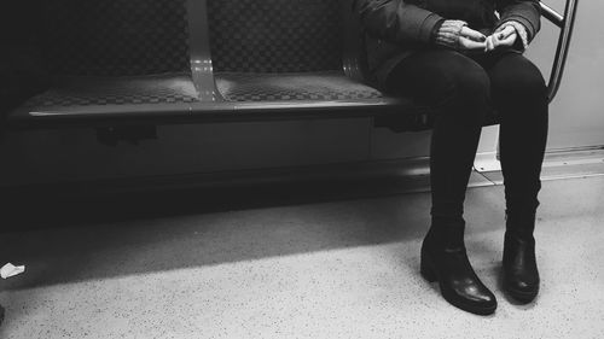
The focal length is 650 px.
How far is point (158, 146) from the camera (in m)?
2.292
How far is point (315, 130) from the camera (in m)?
2.448
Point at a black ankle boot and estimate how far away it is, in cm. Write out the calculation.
Position in the image: (454, 269)
Edge pixels: (430, 227), (481, 314)
Span in pixels = √((481 − 430)² + (314 − 227)²) = 101 px
Actual span ≈ 26.0 cm
Depth = focal length × actual span ÷ span in pixels = 650 × 26.0 ÷ 101 = 167.3 cm
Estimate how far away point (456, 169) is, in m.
1.644
